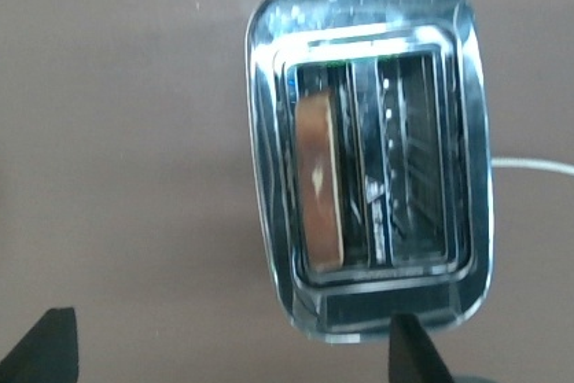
fingertips—the toaster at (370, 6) distance in centimetres? Round it. Number only.
Answer:
23
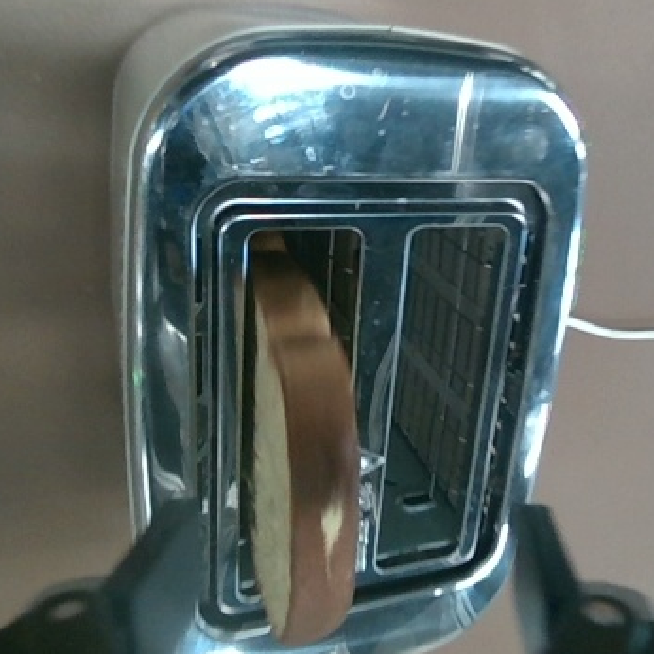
fingertips—the toaster distance in centimetres? Round it. Number only.
Answer:
11
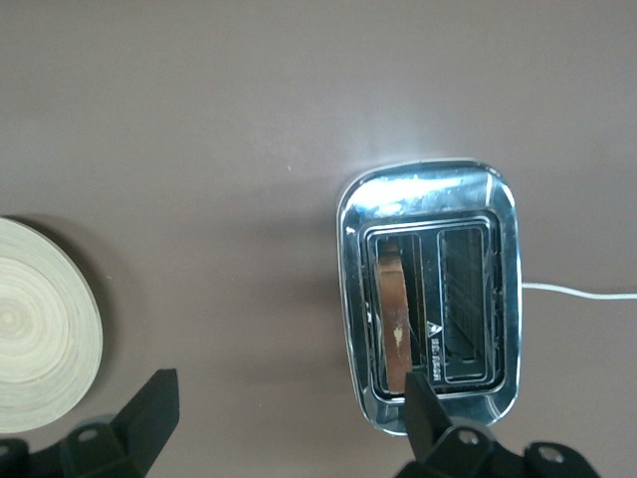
fingertips—the toaster distance in centimetres? Round it. Number only.
Answer:
21
